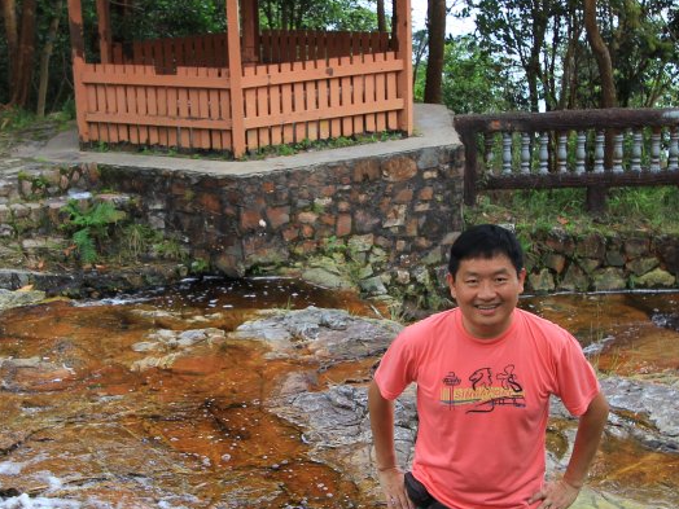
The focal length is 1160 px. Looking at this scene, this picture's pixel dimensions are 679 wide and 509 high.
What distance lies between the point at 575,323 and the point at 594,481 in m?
3.70

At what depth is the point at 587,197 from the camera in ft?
35.5

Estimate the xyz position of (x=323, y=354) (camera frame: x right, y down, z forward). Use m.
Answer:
(-0.10, 0.62, 7.19)

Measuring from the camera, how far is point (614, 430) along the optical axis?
6.16 meters

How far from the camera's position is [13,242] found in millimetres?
9045

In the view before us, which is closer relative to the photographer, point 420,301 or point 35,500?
point 35,500

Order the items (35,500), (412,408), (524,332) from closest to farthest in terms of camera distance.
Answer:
(524,332)
(35,500)
(412,408)

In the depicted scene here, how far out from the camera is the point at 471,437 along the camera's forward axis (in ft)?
10.0

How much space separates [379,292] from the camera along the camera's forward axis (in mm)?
9724

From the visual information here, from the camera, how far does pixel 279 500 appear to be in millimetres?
5418

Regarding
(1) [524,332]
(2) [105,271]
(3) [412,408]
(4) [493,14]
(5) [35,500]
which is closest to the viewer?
(1) [524,332]

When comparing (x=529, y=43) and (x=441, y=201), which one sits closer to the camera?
(x=441, y=201)

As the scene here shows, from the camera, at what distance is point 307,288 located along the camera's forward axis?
9.18 m

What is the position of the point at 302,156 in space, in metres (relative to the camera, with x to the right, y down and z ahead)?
(-0.31, -0.82, 9.65)

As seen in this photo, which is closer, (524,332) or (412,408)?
(524,332)

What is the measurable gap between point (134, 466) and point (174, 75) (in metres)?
4.88

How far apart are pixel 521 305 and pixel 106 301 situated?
134 inches

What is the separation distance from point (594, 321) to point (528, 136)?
2052 mm

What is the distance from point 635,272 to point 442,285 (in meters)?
1.74

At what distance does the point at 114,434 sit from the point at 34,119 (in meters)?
7.04

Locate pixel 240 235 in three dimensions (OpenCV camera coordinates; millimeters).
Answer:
(-791, -153, 9193)

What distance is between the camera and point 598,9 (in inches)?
505

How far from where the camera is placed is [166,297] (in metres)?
8.90
